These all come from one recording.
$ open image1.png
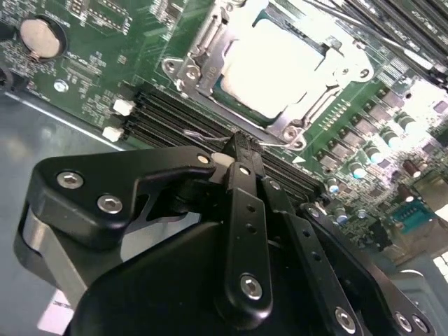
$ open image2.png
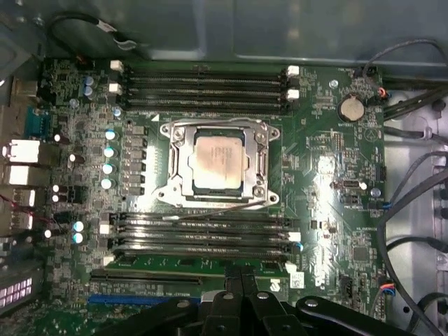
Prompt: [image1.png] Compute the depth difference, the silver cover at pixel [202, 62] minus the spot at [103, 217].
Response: 8.5 centimeters

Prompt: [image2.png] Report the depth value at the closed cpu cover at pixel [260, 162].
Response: 23.1 centimeters

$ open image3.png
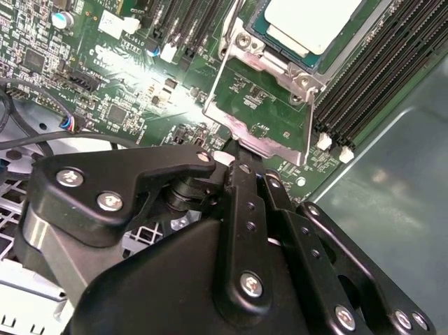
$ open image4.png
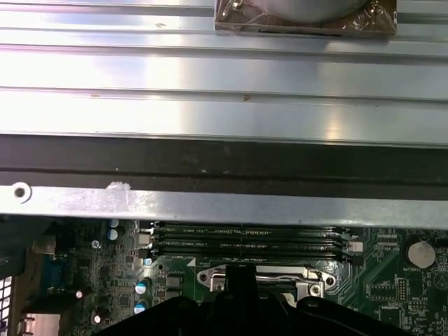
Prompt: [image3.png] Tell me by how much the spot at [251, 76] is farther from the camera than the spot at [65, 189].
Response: 11.4 centimeters

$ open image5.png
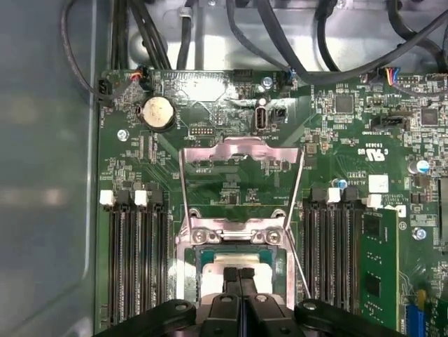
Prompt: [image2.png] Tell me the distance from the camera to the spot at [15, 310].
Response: 19.7 centimeters

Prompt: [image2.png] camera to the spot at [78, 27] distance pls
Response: 20.3 centimeters

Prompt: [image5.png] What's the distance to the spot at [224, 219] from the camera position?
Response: 17.8 centimeters

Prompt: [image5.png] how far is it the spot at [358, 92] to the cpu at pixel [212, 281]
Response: 15.4 centimeters

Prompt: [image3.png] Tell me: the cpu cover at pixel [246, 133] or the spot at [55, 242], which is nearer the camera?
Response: The spot at [55, 242]

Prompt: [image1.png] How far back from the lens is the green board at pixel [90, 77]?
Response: 16.4 centimeters

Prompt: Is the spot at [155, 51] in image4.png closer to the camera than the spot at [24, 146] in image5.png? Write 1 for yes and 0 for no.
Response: 0

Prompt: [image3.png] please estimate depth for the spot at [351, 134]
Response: 19.5 centimeters

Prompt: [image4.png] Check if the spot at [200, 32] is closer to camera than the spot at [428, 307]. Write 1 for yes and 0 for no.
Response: 0

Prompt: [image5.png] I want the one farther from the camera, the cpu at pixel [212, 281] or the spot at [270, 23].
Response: The cpu at pixel [212, 281]

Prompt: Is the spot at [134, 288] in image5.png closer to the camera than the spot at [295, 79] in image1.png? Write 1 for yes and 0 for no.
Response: 0

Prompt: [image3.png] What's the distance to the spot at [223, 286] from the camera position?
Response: 6.1 centimeters

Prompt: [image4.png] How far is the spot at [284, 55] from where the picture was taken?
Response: 24.6 centimeters

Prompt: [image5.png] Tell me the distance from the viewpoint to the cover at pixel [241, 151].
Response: 17.6 centimeters

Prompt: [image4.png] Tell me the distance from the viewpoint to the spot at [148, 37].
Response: 24.8 centimeters

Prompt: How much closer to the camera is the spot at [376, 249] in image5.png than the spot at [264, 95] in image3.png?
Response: 2.7 centimeters

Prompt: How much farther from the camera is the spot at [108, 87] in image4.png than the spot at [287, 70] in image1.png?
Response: 9.8 centimeters

